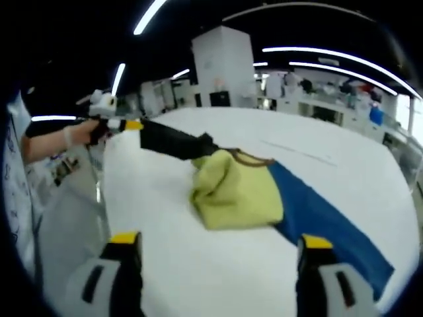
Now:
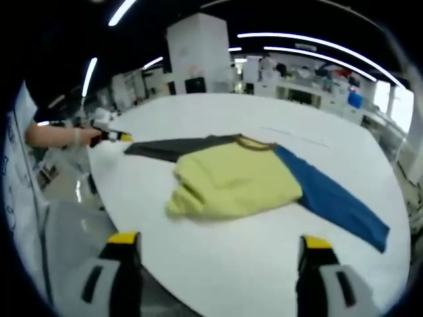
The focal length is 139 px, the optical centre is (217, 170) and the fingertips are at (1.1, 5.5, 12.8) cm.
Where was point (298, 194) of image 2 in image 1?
[282, 216]
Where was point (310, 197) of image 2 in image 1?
[293, 222]
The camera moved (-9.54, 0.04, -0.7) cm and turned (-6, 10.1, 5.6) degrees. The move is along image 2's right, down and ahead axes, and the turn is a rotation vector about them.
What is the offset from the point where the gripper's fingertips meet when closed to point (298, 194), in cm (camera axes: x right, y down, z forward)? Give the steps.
Same point in image 1: (282, 216)
Lens distortion: too large to triangulate
Depth by eye ≈ 25.2 cm
Right of the camera ≈ 16.9 cm
Down from the camera ≈ 5.1 cm
Offset = (right, down, depth) − fingertips = (16.9, 5.1, 25.2) − (1.1, 5.5, 12.8) = (15.8, -0.4, 12.4) cm
Would closing now pinch that exact spot? no
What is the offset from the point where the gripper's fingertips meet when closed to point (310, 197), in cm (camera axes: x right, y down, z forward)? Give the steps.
Same point in image 1: (293, 222)
Lens distortion: too large to triangulate
Depth by eye ≈ 24.6 cm
Right of the camera ≈ 19.9 cm
Down from the camera ≈ 5.8 cm
Offset = (right, down, depth) − fingertips = (19.9, 5.8, 24.6) − (1.1, 5.5, 12.8) = (18.8, 0.3, 11.8) cm
Would closing now pinch that exact spot? no
